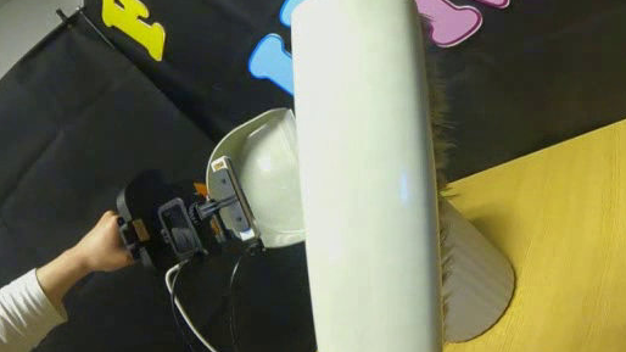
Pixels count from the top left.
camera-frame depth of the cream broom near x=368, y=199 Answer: 8.9cm
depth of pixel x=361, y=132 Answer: 9.0cm
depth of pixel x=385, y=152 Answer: 8.9cm
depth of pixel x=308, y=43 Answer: 9.8cm
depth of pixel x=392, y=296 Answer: 8.7cm
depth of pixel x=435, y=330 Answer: 8.8cm
